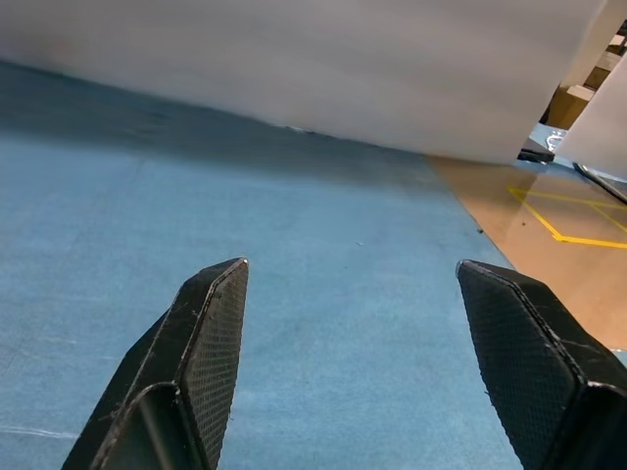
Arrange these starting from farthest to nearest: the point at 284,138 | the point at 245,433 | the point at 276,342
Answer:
the point at 284,138 > the point at 276,342 > the point at 245,433

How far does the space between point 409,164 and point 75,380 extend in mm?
488

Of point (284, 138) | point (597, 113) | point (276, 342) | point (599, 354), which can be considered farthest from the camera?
point (597, 113)

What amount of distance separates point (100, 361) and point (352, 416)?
143 mm

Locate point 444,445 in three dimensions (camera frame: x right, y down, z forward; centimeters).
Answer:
(7.7, 11.9, 22.1)

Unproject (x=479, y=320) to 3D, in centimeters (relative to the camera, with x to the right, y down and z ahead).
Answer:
(4.1, 2.0, 9.4)

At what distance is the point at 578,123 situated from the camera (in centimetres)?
67.4

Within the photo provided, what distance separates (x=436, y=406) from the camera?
0.241 metres

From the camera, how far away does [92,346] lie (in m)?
0.217

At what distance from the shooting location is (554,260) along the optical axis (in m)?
0.424

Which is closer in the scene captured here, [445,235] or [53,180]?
[53,180]

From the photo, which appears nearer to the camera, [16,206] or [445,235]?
[16,206]

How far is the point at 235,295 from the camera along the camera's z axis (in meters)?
0.091

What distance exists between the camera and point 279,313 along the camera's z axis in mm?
271

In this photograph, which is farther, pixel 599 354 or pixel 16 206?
pixel 16 206

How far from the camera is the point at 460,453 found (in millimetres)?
218

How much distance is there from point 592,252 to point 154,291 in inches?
19.31

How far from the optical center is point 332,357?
0.828 feet

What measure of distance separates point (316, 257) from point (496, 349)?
0.251 meters

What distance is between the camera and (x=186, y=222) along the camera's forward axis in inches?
12.96

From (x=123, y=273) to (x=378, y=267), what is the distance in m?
0.202

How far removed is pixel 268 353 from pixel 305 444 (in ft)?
0.192

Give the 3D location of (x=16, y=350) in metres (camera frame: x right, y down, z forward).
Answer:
(-0.155, 0.060, 0.204)
